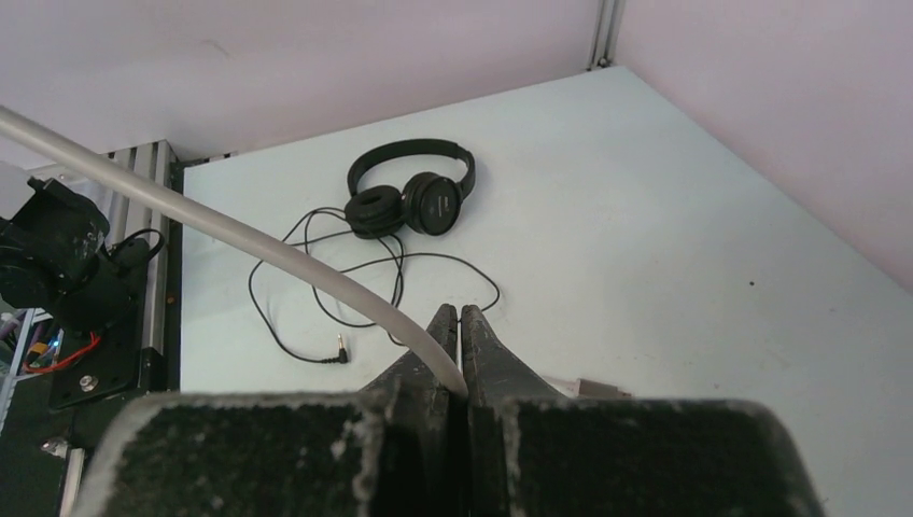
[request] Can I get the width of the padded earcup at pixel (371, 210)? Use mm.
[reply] 61
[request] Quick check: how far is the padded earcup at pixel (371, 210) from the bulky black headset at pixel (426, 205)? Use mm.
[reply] 60
